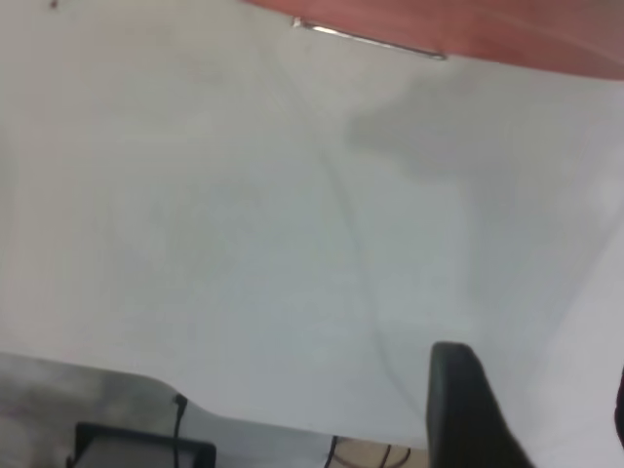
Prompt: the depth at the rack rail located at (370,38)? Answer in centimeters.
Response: 34.2 cm

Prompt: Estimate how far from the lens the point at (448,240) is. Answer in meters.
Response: 0.379 m

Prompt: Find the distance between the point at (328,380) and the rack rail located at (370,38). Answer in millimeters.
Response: 232 mm

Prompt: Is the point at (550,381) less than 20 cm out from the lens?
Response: No

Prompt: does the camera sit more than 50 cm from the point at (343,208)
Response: No

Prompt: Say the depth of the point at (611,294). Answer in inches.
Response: 15.0 in

